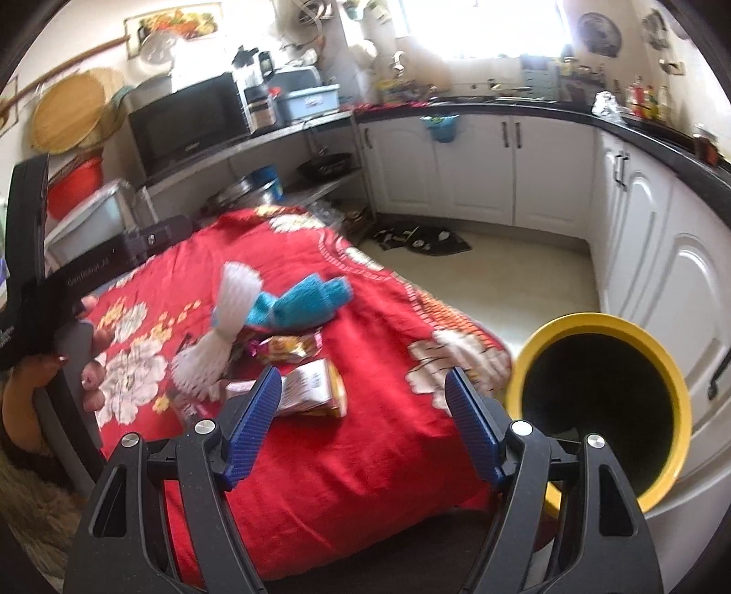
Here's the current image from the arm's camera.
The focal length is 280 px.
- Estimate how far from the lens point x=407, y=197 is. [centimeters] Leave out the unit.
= 154.9
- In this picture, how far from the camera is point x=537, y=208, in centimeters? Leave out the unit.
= 115.3
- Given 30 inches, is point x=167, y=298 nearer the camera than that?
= Yes
